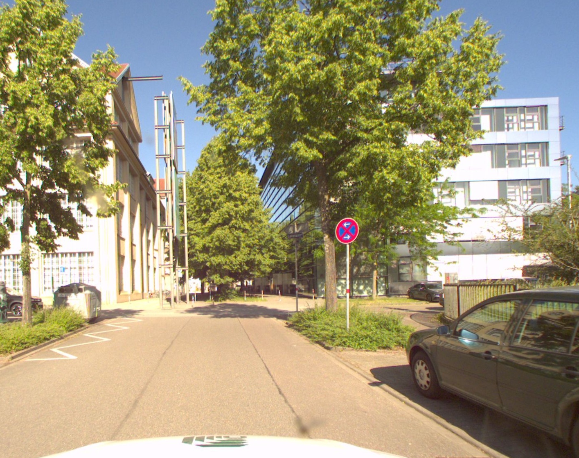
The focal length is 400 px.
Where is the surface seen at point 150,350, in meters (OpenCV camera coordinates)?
(-3.31, 2.82, 8.78)

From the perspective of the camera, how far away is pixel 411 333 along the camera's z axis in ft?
19.7

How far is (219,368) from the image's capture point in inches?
273

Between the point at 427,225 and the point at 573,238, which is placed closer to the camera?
the point at 573,238

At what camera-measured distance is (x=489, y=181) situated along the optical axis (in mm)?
40589

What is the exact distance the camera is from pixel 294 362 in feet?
24.9

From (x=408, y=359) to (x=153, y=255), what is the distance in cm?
5664

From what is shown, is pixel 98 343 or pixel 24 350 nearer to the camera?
pixel 24 350

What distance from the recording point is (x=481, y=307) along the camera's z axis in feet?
15.6

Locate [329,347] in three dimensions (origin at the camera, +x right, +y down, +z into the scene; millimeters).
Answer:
(855, 2675, 9197)

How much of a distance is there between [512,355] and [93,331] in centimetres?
1215

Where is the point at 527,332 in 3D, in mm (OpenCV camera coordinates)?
(2118, 959, 4064)

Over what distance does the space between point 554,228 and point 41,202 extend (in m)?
15.0

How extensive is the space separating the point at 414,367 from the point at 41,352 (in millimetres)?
8454

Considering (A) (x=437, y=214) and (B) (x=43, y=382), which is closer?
(B) (x=43, y=382)

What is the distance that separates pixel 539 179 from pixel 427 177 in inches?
1506

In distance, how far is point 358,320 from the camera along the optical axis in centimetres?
1027

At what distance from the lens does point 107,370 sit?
6682mm

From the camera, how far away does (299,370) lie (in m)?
6.93

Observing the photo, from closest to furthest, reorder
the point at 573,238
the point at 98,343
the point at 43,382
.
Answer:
the point at 43,382 → the point at 98,343 → the point at 573,238

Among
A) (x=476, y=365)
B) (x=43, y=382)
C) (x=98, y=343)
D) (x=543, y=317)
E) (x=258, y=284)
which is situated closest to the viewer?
(x=543, y=317)

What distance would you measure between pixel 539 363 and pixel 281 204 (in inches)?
462

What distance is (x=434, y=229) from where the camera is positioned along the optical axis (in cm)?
3193
